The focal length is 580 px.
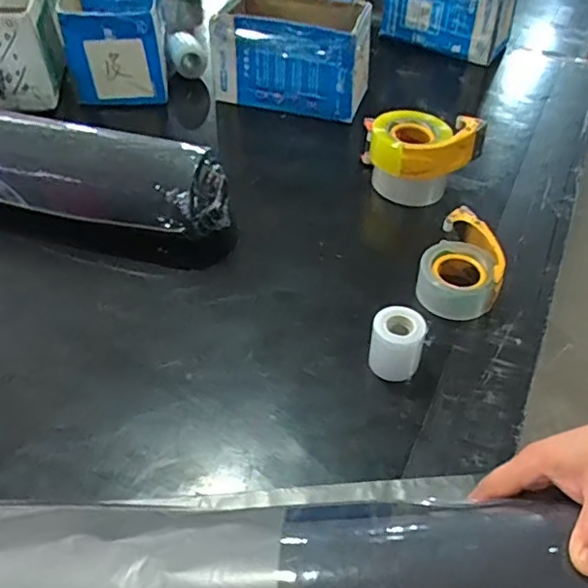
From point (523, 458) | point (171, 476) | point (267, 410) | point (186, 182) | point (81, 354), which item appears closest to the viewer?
point (523, 458)

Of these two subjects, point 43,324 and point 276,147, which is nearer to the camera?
point 43,324

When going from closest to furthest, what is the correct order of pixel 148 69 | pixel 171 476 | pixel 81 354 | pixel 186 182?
pixel 171 476 < pixel 81 354 < pixel 186 182 < pixel 148 69

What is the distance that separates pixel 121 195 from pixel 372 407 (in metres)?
0.45

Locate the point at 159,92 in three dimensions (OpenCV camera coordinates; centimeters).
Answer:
(-25.7, -38.8, 118.6)

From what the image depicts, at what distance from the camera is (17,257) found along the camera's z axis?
2.791 feet

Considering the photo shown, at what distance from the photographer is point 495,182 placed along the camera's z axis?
102.0 cm

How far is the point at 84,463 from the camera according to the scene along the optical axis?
23.62 inches

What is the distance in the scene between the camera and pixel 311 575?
0.36 metres

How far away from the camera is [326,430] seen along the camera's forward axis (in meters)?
0.62

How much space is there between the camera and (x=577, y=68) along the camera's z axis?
1.48 meters

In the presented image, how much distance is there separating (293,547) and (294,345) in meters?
0.36

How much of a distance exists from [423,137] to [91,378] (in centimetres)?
63.9

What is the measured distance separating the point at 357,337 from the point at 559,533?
39.9 cm

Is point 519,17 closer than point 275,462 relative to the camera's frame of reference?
No

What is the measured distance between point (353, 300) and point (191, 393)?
0.822 ft

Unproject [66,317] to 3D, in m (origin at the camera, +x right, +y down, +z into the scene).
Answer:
(-0.284, 0.032, 0.756)

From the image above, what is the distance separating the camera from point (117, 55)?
1.13 metres

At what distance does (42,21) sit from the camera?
3.866 feet

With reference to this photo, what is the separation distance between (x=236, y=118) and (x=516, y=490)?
38.08 inches

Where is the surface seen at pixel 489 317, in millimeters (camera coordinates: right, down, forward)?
(260, 31, 745)

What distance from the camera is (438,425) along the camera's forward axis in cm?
62.3

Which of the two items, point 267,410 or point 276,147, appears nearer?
point 267,410
